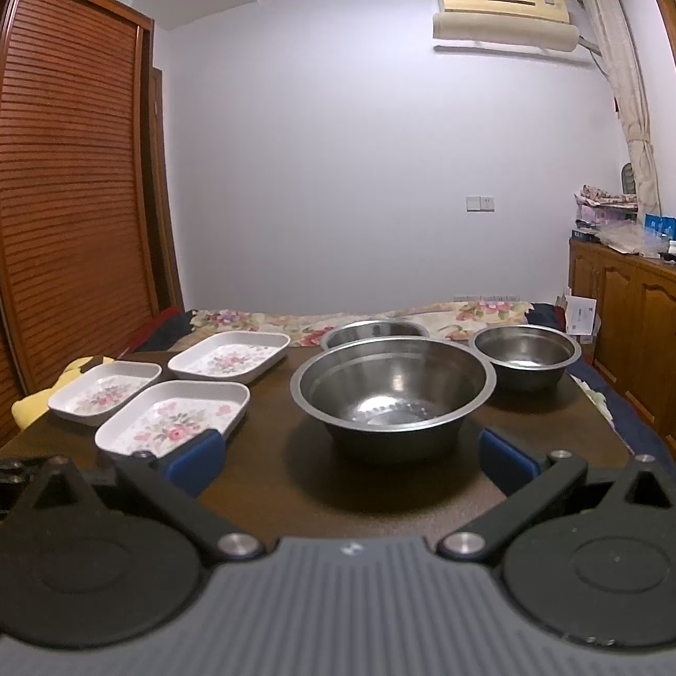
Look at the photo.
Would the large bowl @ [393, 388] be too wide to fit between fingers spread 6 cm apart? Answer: Yes.
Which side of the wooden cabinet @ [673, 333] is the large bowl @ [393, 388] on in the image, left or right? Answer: left
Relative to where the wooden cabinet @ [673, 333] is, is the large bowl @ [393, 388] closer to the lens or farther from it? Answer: closer
